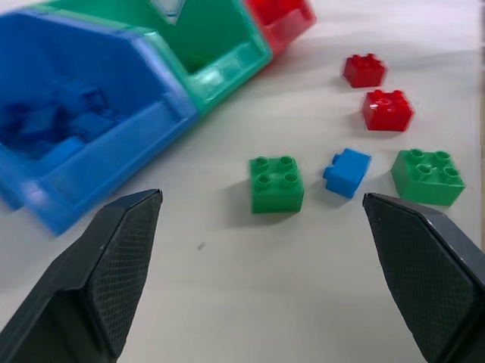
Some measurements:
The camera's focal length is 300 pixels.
The distance of the blue block at <344, 175> from the red block at <386, 111> is about 85 millimetres.
Edge to edge, the blue block at <344, 175> spans 21 millimetres.
